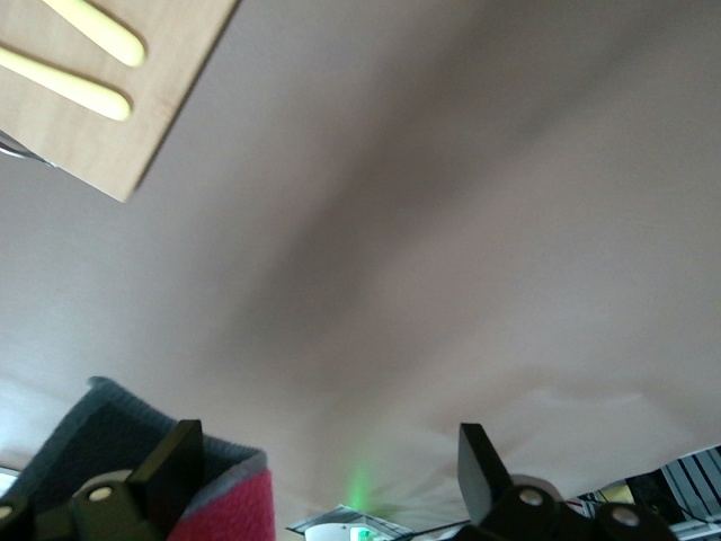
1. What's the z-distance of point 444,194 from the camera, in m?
Around 0.393 metres.
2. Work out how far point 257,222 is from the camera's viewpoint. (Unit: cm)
42.0 centimetres, roughly.
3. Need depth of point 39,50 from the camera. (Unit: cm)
About 31.5 centimetres.
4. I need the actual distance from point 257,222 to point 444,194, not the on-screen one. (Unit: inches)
approx 7.0 inches
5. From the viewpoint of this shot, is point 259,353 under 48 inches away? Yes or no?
yes
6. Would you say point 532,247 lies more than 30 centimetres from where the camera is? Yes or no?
yes
